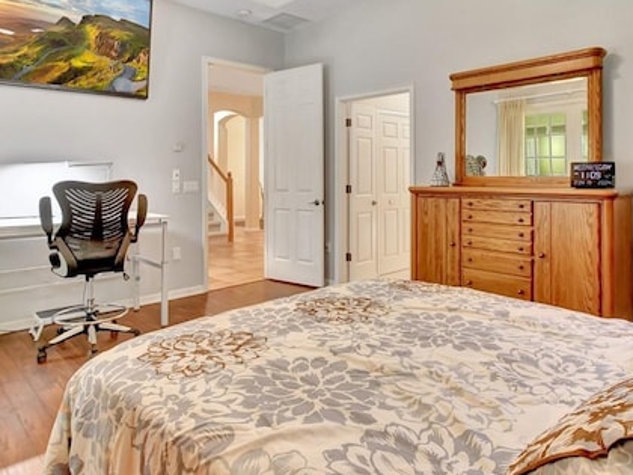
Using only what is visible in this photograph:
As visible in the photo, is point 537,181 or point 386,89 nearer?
point 537,181

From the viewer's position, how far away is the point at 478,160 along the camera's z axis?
402 centimetres

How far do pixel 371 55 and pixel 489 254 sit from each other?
7.95 ft

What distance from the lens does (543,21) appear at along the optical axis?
12.2 ft

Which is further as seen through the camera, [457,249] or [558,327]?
[457,249]

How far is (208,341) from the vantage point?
1471mm

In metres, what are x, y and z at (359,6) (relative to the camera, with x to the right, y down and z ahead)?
(0.43, -2.24, 4.99)

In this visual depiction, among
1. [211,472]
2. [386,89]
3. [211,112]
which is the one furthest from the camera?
[211,112]

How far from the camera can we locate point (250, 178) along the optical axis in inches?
419

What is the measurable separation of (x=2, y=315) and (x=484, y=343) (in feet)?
12.8

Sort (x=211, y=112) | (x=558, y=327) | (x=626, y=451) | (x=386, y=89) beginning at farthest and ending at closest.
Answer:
1. (x=211, y=112)
2. (x=386, y=89)
3. (x=558, y=327)
4. (x=626, y=451)

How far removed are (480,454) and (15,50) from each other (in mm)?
4308

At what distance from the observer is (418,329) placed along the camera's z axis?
1.56m

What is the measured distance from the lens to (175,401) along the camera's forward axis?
1084mm

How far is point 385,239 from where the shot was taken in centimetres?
558

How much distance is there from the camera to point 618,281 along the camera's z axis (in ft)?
10.2

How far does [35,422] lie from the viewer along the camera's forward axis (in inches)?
97.5

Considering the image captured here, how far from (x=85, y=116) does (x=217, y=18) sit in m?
1.75

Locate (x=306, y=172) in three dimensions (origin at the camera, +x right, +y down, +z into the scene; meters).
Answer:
(-0.10, -0.69, 5.43)

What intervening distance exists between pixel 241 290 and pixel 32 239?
1.98m

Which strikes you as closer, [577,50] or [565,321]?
[565,321]

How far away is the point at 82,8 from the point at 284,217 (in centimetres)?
267

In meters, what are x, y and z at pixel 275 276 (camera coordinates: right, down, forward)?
(-0.47, 0.45, 5.79)
